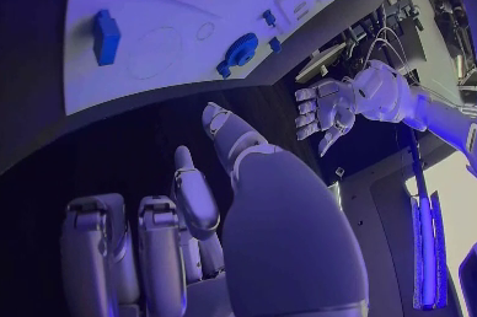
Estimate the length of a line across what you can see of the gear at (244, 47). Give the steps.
True size ≈ 5.8 cm
Opposite edges: (228, 64), (256, 37)
Size in the image = √((256 − 228)² + (64 − 37)²) = 39 px
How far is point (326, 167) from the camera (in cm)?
260.1
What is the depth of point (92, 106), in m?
0.136
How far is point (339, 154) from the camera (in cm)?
244.3
